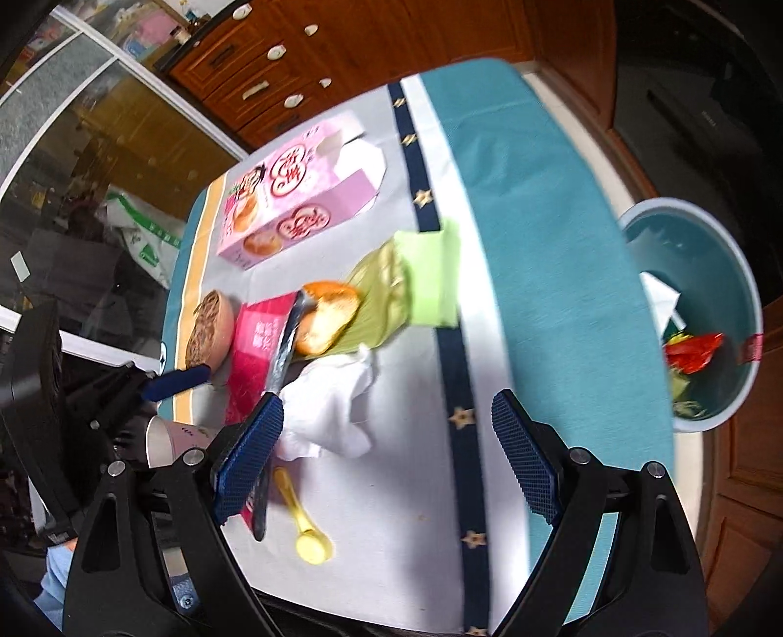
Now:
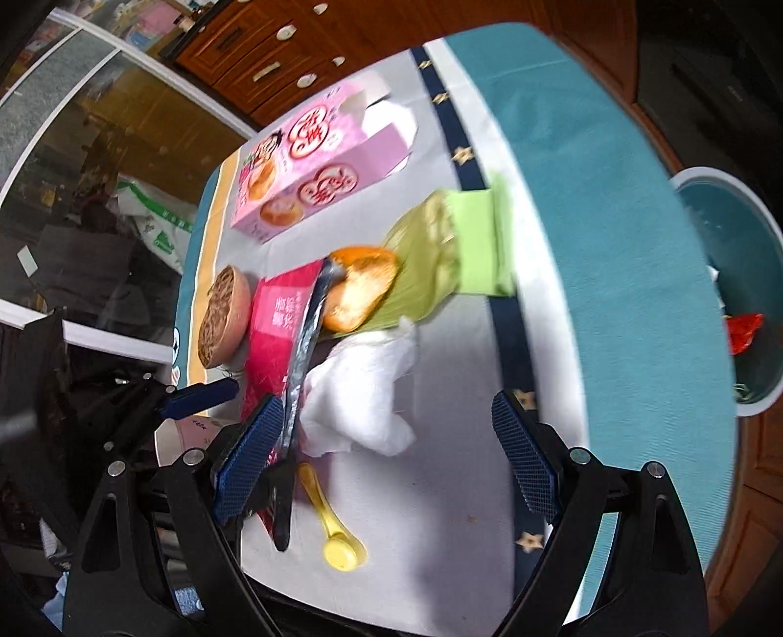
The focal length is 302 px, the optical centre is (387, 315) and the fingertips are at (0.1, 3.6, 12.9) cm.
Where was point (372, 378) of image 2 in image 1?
[336, 394]
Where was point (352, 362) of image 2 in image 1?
[319, 380]
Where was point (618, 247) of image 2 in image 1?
[557, 283]
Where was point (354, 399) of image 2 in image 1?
[321, 412]
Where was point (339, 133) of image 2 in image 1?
[315, 174]
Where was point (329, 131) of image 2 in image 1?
[306, 171]
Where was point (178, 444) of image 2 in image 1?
[168, 448]
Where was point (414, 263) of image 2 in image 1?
[373, 298]
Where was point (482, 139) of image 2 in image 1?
[441, 183]
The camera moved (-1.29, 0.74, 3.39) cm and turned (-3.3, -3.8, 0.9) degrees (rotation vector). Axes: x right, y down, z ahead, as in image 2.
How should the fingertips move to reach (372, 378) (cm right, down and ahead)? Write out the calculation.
In image 1: (336, 394)
Lens distortion: too large to triangulate
Depth ≈ 15.0 cm
Right of the camera = (x − centre x) × depth ÷ focal length = (372 − 387) × 15.0 ÷ 302 = -0.7 cm
Down from the camera = (y − centre y) × depth ÷ focal length = (378 − 315) × 15.0 ÷ 302 = 3.1 cm
From the fingertips = (right, down, depth) − fingertips = (-0.7, 3.1, 15.0) − (0.1, 3.6, 12.9) = (-0.8, -0.5, 2.1) cm
Is that point where the fingertips would close? no
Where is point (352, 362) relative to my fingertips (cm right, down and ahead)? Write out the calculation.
In image 1: (319, 380)
Lens distortion: too large to triangulate
Depth ≈ 15.5 cm
Right of the camera = (x − centre x) × depth ÷ focal length = (352 − 387) × 15.5 ÷ 302 = -1.8 cm
Down from the camera = (y − centre y) × depth ÷ focal length = (362 − 315) × 15.5 ÷ 302 = 2.4 cm
From the fingertips = (right, down, depth) − fingertips = (-1.8, 2.4, 15.5) − (0.1, 3.6, 12.9) = (-1.9, -1.2, 2.6) cm
Is that point where the fingertips would close? no
